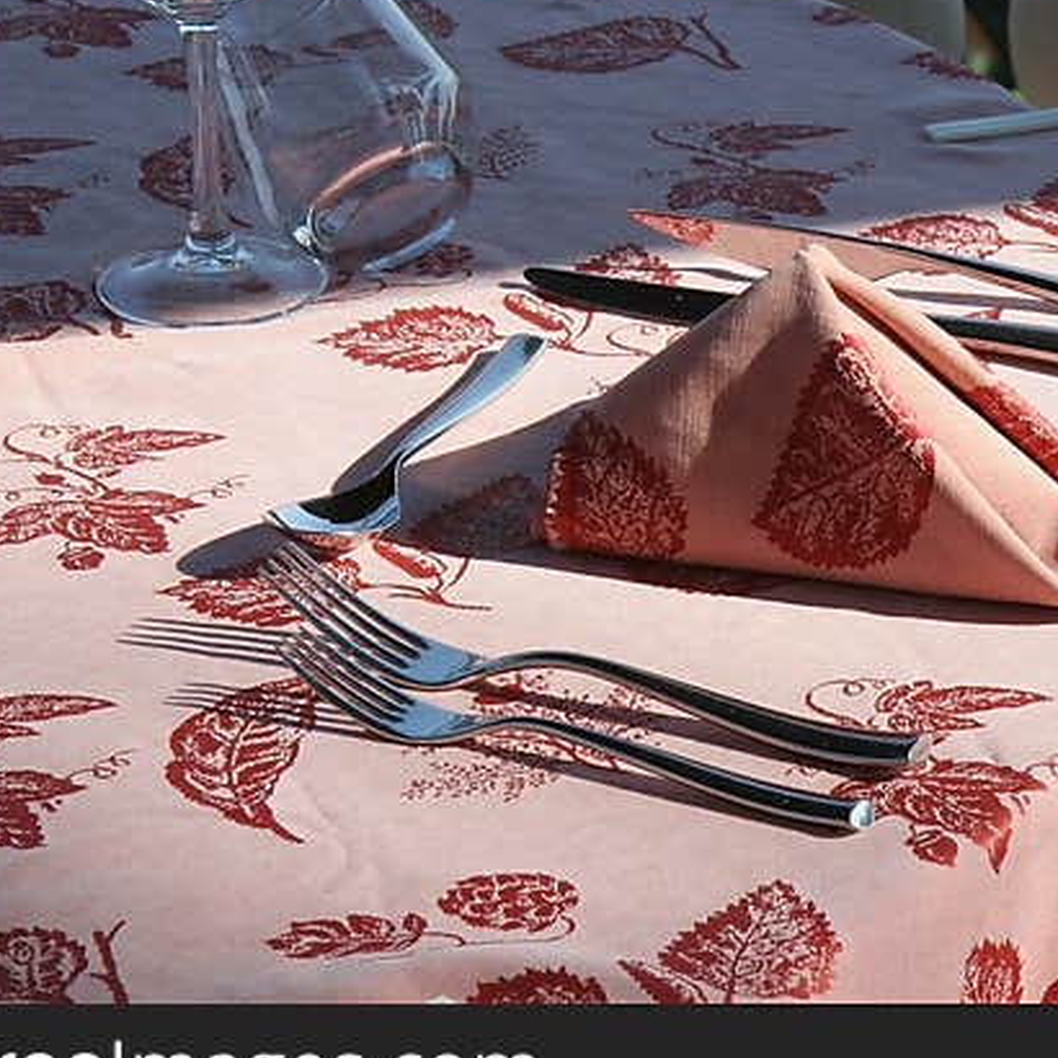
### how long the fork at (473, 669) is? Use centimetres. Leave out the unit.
19

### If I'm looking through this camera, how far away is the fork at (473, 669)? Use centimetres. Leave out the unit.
129

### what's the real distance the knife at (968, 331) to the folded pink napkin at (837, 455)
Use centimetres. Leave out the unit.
14

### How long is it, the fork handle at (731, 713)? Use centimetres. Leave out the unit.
12

